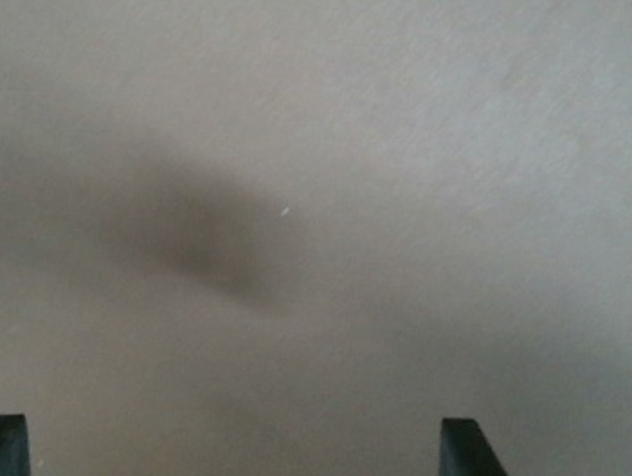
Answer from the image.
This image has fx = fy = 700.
The range from the camera to the spot at (164,47) is 190 mm.
distance from the spot at (132,404) to the spot at (107,309) is roughly 34 mm
The spot at (524,388) appears at a camera distance of 246 mm.
Relative to the camera, the spot at (132,404) sits at a depth of 226 mm.
Looking through the camera, the spot at (575,287) is about 236 mm away.
The distance from the camera to the spot at (418,430) minus the distance to the spot at (107,309) comes out to 32 mm.
